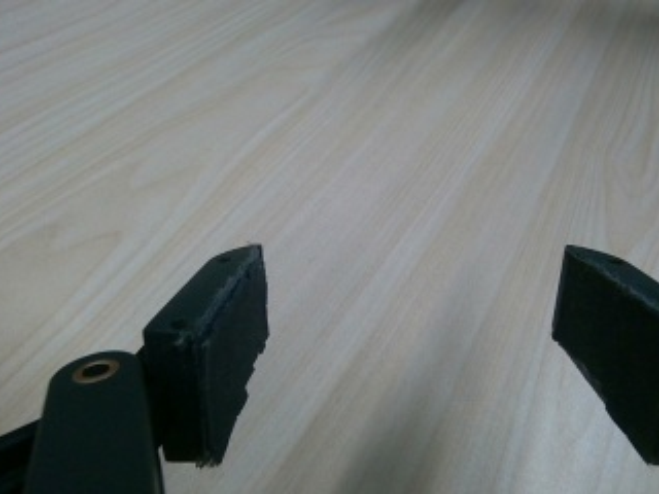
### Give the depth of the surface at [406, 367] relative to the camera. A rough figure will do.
~14 centimetres

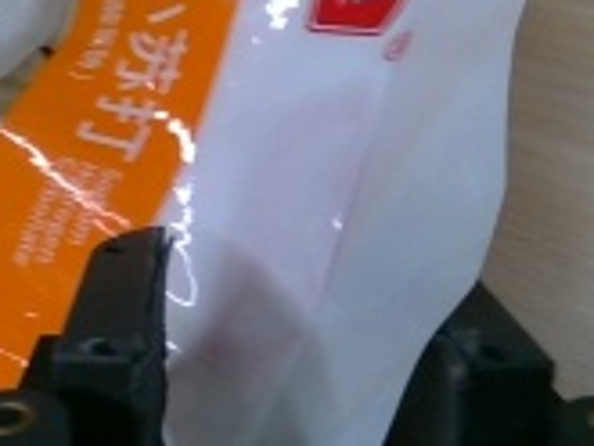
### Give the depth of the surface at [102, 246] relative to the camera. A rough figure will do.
~9 centimetres

